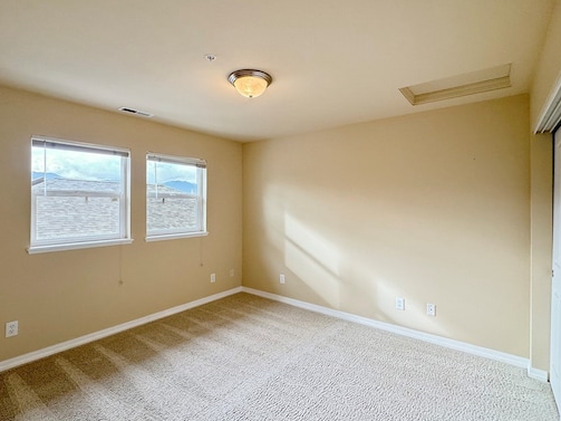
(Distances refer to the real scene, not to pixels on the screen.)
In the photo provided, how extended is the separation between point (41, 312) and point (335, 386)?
270 cm

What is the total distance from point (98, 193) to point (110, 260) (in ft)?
2.42

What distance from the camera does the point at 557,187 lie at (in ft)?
7.09

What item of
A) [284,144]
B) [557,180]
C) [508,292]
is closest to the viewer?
[557,180]

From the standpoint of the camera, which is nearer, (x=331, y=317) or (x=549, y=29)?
(x=549, y=29)

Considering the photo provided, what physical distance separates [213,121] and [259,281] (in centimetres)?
248

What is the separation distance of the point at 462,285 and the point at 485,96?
70.8 inches

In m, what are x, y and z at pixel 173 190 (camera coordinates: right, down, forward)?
(-1.42, -0.27, 3.84)

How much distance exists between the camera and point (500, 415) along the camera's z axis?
2002 millimetres

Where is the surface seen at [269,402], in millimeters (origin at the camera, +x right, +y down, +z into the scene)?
(-82, 1379, 2124)

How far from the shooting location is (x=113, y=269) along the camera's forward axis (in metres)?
3.20

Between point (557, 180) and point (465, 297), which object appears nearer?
point (557, 180)

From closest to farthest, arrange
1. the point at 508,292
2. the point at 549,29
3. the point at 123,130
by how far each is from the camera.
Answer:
the point at 549,29, the point at 508,292, the point at 123,130

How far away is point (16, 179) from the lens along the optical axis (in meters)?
2.53

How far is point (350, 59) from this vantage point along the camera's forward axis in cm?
197

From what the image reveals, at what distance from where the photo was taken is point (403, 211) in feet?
10.6

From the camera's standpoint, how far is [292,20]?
155 centimetres

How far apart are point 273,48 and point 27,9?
4.28 ft

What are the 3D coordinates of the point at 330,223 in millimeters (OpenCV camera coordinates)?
(649, 172, 3792)

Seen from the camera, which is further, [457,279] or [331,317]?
[331,317]

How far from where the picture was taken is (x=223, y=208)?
445 cm

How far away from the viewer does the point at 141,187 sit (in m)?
3.43

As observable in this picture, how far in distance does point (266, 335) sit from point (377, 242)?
164cm
